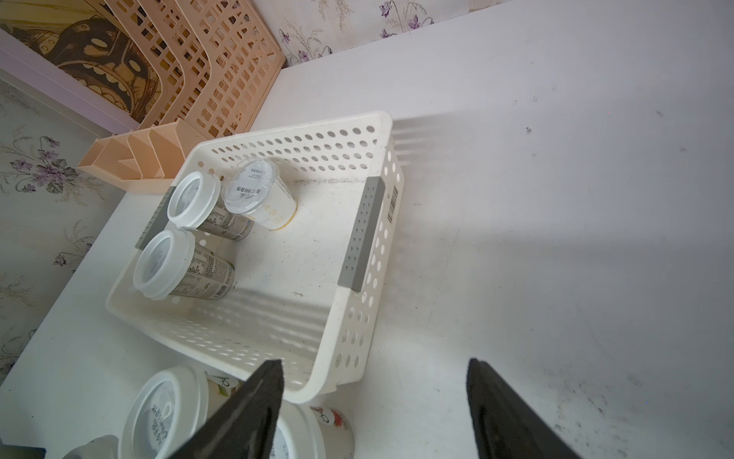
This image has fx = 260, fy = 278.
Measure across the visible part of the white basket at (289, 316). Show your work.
True span ≈ 21.7 cm
Edges: (220, 369), (333, 119)
Span in pixels = √((333 - 220)² + (369 - 119)²) = 274 px
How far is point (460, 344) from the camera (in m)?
0.200
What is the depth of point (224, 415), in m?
0.066
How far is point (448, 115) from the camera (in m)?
0.303
